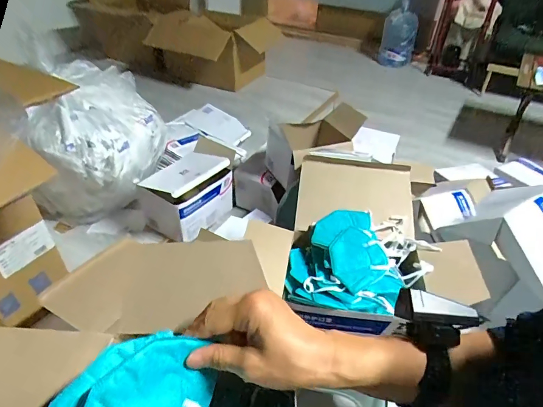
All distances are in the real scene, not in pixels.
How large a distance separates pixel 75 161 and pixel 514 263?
1.168 metres

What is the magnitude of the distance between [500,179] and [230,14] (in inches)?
70.82

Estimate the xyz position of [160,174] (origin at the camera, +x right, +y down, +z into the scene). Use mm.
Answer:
(-358, -94, 1187)

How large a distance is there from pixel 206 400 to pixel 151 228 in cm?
97.3

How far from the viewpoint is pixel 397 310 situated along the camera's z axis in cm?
34.8

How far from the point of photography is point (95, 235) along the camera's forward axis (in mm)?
1164

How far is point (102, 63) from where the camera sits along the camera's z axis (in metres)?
2.355

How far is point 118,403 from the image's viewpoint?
28.3cm

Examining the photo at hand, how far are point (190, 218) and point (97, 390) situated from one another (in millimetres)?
847

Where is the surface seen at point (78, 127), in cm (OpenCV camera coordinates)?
(-54.2, -21.2, 102.7)

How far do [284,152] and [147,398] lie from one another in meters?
1.072

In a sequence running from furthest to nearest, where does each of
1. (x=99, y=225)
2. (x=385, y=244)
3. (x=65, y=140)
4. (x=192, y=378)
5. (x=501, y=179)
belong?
1. (x=501, y=179)
2. (x=99, y=225)
3. (x=65, y=140)
4. (x=385, y=244)
5. (x=192, y=378)

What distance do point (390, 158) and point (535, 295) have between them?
0.731 m

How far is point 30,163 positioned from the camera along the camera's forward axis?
642 mm

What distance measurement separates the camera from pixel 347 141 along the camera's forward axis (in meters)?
1.262

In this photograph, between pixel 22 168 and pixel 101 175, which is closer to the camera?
pixel 22 168

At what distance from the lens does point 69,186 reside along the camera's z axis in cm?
108.1

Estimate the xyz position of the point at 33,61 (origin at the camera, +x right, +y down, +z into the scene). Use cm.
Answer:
(-68.1, -40.5, 104.7)

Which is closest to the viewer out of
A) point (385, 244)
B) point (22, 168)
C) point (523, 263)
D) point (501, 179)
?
point (22, 168)

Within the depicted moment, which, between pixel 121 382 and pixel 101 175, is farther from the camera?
pixel 101 175

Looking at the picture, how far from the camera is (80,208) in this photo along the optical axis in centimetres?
116.4

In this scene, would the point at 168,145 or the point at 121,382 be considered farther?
the point at 168,145

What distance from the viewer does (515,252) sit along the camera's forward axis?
850 millimetres
